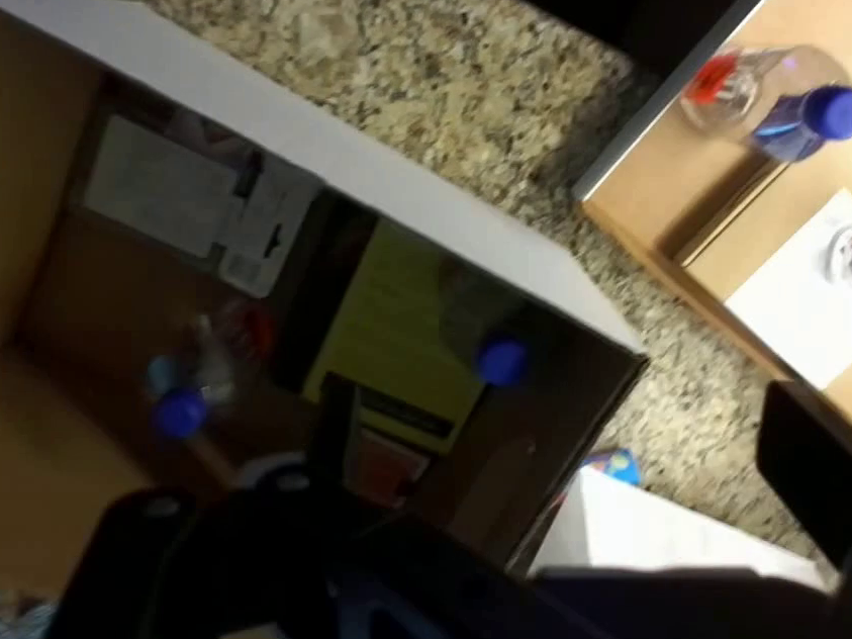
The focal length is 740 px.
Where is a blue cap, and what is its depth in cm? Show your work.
Pixel: (838, 109)
Endpoints: (835, 85), (835, 139)
Size in the image = 139 - 85 = 54 px
Physical size ~ 3.0 cm
Distance from the camera = focal length * physical size / size in the image = 740 * 3.0 / 54 = 41.1 cm
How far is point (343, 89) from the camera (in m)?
0.587
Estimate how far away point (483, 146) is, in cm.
60.4
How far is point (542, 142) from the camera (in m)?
0.603
